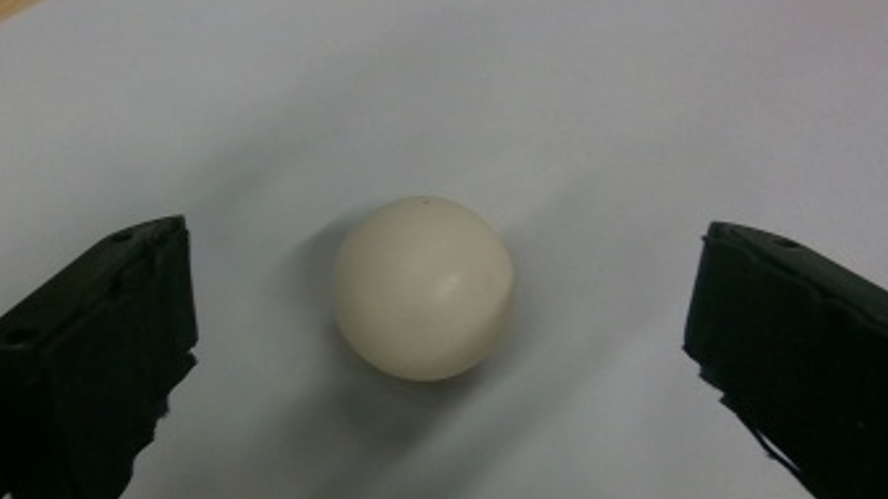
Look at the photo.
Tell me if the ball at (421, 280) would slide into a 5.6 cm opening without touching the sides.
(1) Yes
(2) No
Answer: 1
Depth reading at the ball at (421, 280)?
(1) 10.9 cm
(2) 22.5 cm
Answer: 1
